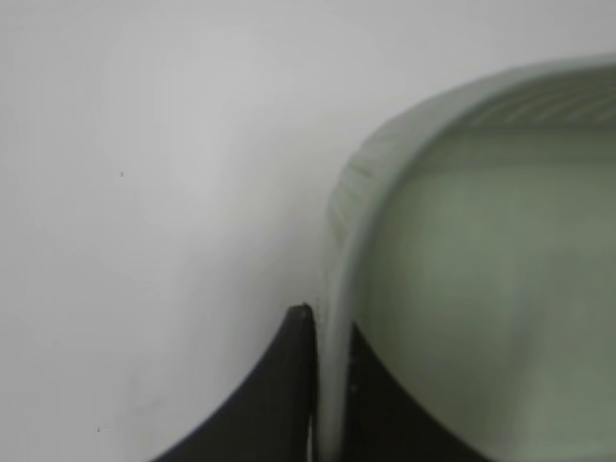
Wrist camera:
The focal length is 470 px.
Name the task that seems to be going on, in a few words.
Gripping a container's rim

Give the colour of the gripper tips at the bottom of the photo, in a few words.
Black

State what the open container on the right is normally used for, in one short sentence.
It is normally used for holding or storing things.

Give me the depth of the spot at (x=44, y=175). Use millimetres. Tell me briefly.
The estimated depth of the spot at (x=44, y=175) from the camera is 250 mm.

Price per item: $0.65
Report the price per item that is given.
$0.65 per item

